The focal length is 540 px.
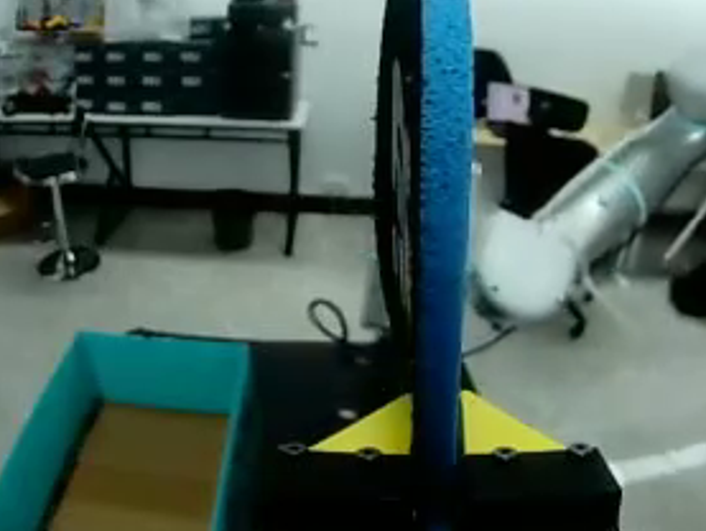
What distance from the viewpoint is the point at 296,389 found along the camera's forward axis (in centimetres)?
94.2

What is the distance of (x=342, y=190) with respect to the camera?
131.96 inches

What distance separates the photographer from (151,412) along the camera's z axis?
84.2 cm

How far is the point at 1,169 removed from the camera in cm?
300.7

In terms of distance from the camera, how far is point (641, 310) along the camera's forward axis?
257.7 centimetres

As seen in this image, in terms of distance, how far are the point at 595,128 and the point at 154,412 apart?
120.32 inches

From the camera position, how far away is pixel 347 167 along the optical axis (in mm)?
3273

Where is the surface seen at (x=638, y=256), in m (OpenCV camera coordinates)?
(1.822, -0.020, 3.120)

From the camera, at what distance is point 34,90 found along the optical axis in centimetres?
275.1

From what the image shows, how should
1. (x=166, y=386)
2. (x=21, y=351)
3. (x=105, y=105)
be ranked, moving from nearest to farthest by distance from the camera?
(x=166, y=386)
(x=21, y=351)
(x=105, y=105)

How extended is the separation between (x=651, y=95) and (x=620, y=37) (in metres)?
0.448

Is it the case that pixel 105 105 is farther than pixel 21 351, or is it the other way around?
pixel 105 105

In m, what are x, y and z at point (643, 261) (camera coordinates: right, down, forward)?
(1.832, 0.015, 3.072)

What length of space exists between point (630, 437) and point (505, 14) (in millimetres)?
2440

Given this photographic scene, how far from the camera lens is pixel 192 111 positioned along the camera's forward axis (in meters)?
2.684

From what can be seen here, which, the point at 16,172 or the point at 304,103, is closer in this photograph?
the point at 16,172

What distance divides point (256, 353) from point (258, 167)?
8.025 ft
